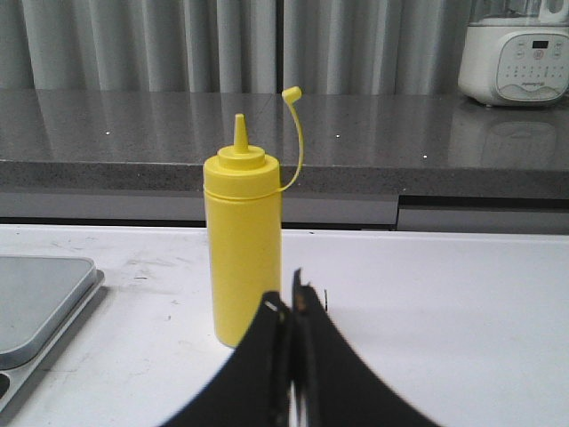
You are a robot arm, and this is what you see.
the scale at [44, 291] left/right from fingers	left: 8.8 inches
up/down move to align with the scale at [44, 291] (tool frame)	down: 5.8 inches
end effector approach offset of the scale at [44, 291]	10.0 inches
